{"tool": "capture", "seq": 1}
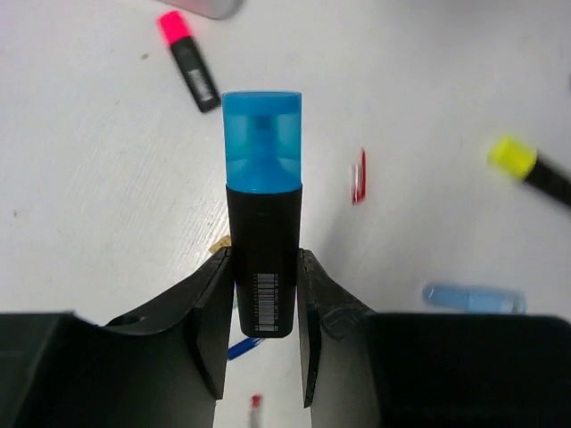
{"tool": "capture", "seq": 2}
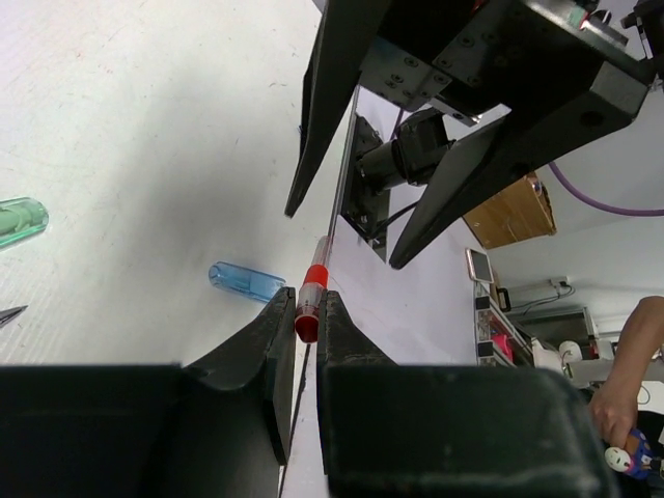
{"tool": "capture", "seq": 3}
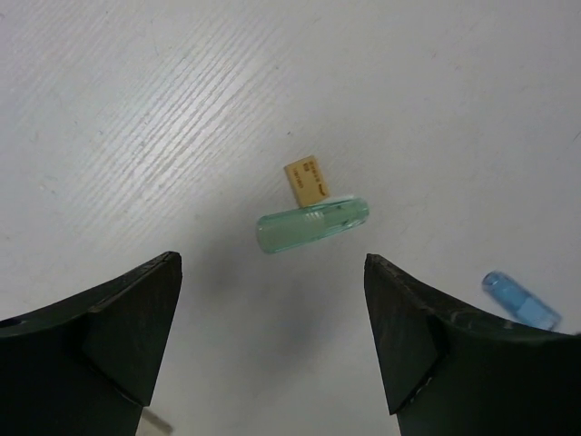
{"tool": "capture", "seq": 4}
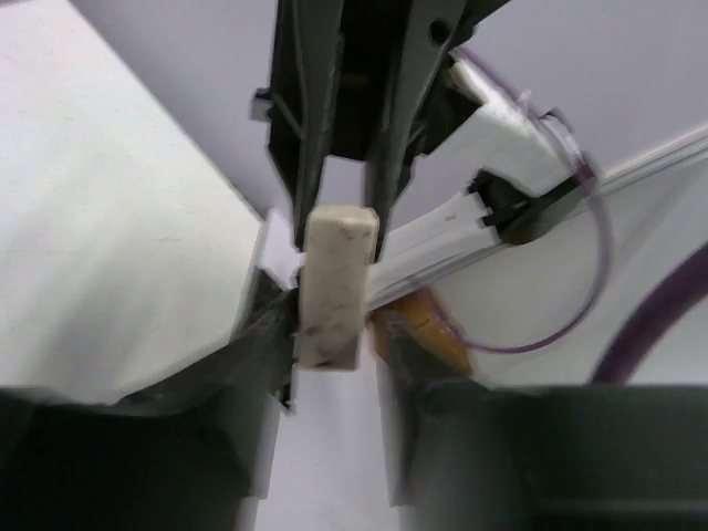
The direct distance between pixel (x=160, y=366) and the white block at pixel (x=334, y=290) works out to 35.6 cm.
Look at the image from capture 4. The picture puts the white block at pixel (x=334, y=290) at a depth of 13.8 cm.
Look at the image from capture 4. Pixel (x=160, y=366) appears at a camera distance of 43.2 cm.
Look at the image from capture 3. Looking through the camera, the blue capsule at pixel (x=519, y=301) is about 29.9 cm away.
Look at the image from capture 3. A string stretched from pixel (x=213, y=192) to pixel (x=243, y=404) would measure 17.0 cm.
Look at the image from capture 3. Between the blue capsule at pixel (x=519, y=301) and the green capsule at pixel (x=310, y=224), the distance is 19.6 cm.
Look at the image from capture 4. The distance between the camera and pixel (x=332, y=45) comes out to 14.1 cm.
